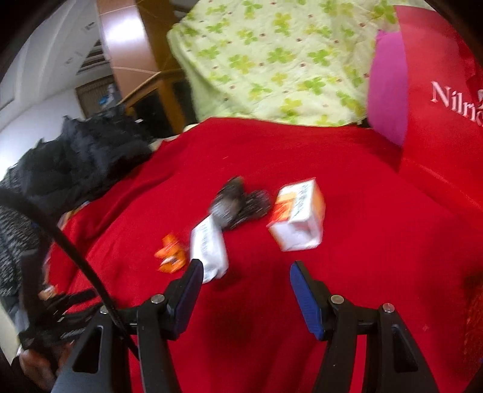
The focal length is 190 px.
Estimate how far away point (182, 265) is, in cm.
25.5
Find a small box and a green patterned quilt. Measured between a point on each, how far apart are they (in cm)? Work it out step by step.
Small box: at (299, 209), depth: about 19.6 cm
Green patterned quilt: at (294, 62), depth: about 62.5 cm
Gap across the image: about 71.5 cm
Depth gap = 62.5 - 19.6 = 42.9 cm
Total distance = sqrt(gap across the image^2 + depth gap^2) = sqrt(71.5^2 + 42.9^2) = 83.4 cm
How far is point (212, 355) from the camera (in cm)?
14.3
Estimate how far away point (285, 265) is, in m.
0.21
